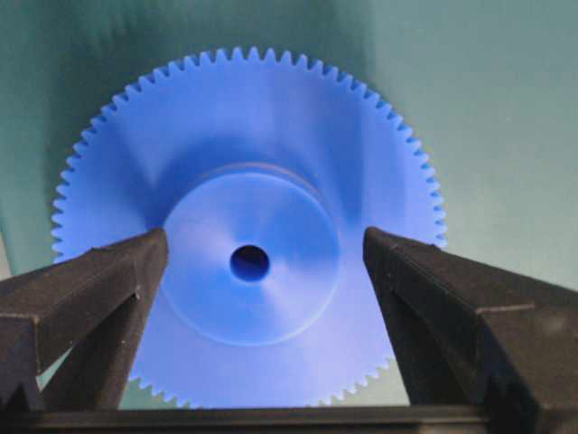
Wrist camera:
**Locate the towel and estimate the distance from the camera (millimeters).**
I'd need a view that shows the towel, and this one doesn't.

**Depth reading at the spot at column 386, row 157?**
Roughly 173 mm.

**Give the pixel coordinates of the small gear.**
column 248, row 262

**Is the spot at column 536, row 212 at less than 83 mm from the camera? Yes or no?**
no

